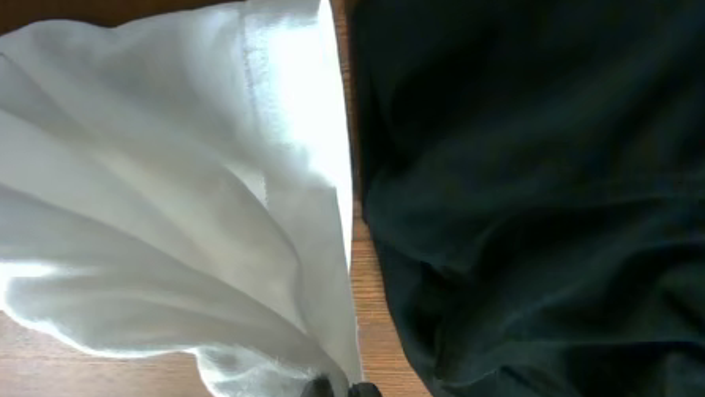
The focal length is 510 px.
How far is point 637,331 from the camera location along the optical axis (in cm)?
17.8

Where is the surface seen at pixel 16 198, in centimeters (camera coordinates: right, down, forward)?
(-12.2, 0.0, 18.2)

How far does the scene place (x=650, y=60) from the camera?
0.151 m

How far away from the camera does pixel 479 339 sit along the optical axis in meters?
0.182

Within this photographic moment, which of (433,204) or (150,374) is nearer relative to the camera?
(433,204)

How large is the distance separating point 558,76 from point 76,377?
0.283 metres

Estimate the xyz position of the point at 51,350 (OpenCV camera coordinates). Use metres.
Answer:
(-0.163, 0.082, 0.269)

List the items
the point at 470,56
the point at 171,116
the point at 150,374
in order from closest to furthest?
the point at 470,56 → the point at 171,116 → the point at 150,374

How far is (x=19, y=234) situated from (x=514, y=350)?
0.190m

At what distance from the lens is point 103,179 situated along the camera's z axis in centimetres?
17.8

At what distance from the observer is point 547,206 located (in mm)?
172

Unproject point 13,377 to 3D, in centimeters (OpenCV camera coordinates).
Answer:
(-19.7, 10.4, 28.7)

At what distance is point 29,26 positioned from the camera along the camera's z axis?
17.7 cm

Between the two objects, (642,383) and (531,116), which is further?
(642,383)

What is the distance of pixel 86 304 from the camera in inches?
7.07

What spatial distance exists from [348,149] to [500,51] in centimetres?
5.7

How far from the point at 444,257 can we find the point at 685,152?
0.265 feet

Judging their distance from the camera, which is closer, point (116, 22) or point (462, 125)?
point (462, 125)

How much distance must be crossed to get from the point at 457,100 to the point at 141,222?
0.115 m

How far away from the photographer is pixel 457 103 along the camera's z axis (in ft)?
0.516

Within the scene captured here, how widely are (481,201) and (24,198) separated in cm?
16.1

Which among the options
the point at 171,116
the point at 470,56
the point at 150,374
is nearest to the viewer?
the point at 470,56

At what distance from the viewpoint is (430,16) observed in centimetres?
15.4
